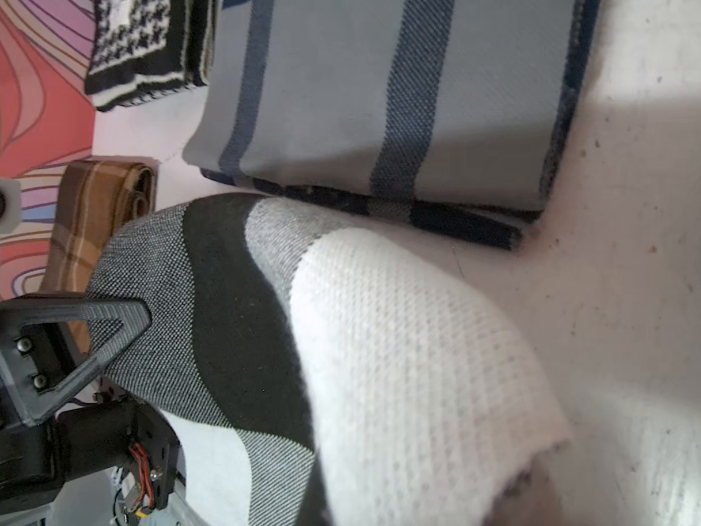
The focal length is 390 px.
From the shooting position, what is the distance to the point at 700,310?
0.432 ft

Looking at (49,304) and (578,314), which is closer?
(578,314)

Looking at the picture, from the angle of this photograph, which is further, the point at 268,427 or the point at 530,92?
the point at 268,427

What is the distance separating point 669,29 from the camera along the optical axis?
13.8cm

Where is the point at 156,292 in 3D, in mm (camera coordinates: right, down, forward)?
(-117, 16, 245)

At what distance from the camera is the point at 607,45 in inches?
6.01

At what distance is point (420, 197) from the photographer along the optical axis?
185 millimetres

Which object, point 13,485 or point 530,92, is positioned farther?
point 13,485

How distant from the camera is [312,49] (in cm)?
24.3

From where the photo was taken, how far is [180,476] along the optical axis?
37.8 centimetres

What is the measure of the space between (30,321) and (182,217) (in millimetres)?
101

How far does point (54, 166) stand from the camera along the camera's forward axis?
61.8 cm

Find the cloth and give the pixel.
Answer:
[378, 348]

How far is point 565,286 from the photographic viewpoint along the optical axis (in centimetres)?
16.2

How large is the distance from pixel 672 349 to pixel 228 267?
204 millimetres

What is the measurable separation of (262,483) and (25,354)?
0.498ft

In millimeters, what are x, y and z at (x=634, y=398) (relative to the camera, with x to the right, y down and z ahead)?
(110, 49, 145)

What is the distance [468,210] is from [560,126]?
0.160 ft
